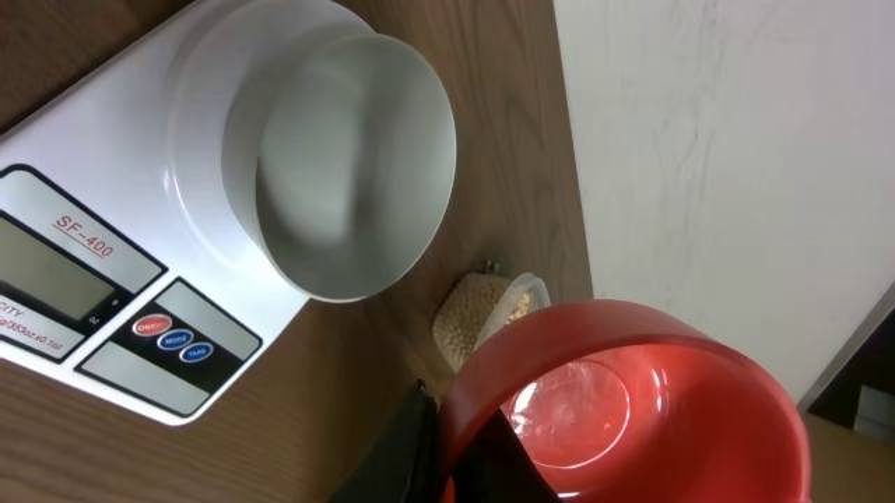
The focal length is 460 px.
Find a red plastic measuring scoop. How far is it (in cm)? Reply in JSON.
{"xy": [653, 419], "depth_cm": 10.6}
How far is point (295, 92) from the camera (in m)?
0.21
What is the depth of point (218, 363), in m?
0.24
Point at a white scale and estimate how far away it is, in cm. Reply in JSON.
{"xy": [150, 302], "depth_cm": 20.5}
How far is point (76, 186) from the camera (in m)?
0.17
